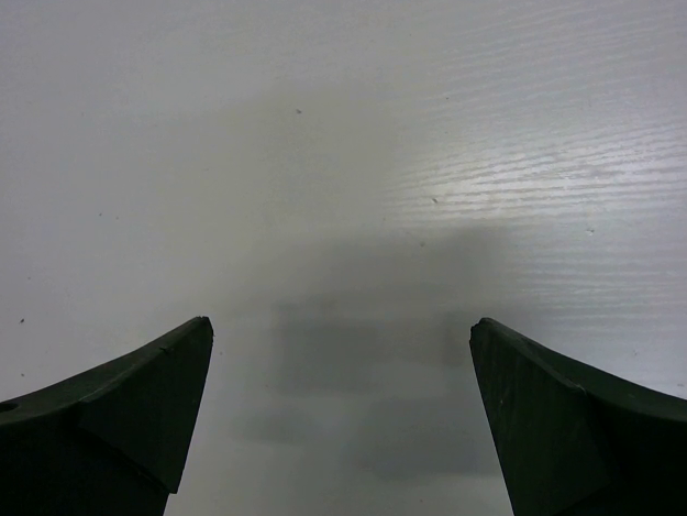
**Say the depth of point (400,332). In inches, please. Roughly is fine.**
8 in.

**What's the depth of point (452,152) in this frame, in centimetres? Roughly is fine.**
18 cm.

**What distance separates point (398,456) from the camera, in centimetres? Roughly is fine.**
20 cm.

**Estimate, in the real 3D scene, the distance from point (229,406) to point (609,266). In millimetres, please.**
187 mm.

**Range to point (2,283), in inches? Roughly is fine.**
10 in.

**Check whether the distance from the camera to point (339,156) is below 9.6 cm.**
No.

